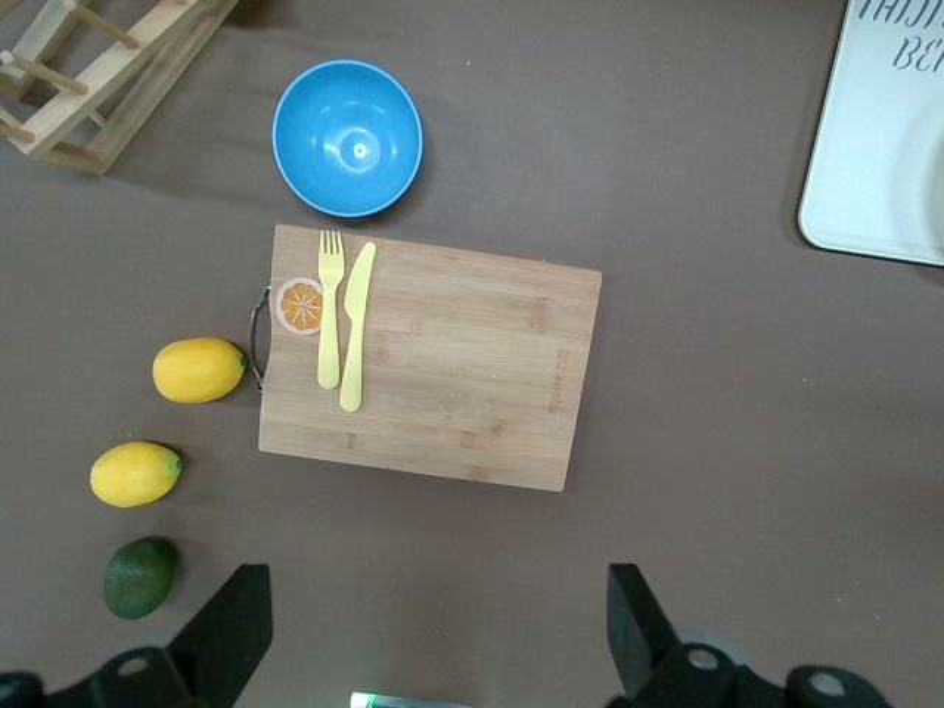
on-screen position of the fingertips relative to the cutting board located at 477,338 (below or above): Below
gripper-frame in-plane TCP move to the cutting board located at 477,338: 1.0 cm to the right / 4.7 cm up
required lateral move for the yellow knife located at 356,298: Left
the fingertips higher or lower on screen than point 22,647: Higher
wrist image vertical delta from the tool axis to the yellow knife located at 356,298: 8.8 cm up
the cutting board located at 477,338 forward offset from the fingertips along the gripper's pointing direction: 42.9 cm
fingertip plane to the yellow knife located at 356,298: 41.9 cm
